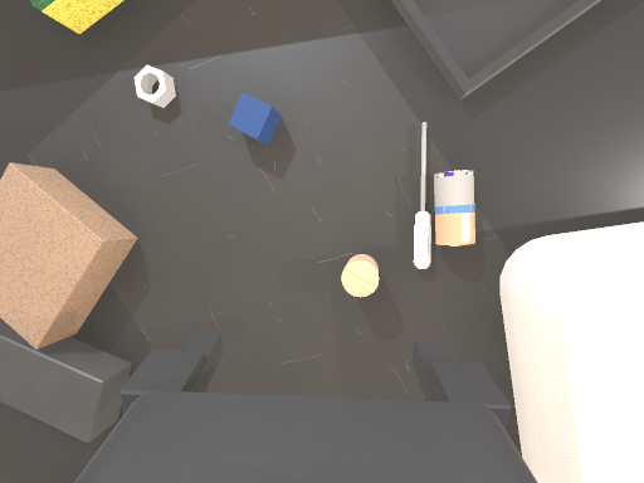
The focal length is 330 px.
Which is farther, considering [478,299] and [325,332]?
[325,332]

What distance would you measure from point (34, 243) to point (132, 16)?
201 millimetres

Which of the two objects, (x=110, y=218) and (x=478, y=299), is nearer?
(x=478, y=299)

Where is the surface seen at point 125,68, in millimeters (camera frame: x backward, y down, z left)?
(-275, -146, 166)

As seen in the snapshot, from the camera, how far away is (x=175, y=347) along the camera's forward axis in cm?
28.9

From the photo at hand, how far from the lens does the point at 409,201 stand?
24.6cm

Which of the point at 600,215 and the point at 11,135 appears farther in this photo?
the point at 11,135

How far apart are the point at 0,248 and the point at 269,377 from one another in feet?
0.800

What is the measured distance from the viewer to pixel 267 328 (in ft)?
0.897

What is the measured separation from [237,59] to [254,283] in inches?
7.11

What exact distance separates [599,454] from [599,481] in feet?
0.067

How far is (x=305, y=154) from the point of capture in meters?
0.256

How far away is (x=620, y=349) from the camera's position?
0.750ft

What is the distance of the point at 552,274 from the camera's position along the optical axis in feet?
0.584

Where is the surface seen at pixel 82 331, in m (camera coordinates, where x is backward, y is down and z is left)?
(-0.304, 0.084, 0.224)

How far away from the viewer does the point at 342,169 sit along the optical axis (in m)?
0.252

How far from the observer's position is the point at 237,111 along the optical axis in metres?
0.236
